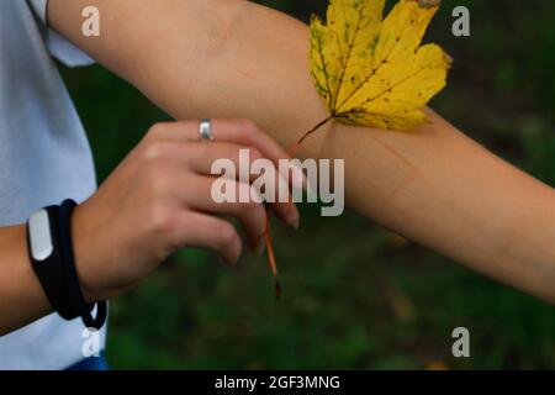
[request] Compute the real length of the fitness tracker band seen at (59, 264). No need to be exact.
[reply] roughly 67 mm
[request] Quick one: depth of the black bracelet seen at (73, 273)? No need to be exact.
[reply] roughly 766 mm
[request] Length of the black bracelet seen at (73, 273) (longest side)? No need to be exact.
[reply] roughly 66 mm
